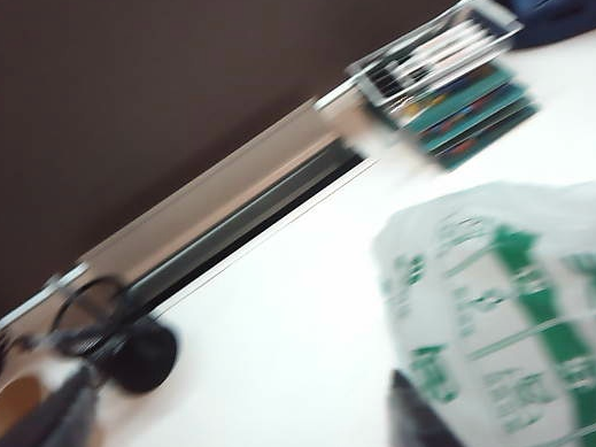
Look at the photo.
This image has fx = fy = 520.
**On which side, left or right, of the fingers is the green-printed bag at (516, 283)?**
right

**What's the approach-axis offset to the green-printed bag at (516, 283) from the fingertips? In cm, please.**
approx. 15.0cm

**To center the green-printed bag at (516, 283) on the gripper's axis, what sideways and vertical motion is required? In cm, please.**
12.6cm right, then 10.2cm down

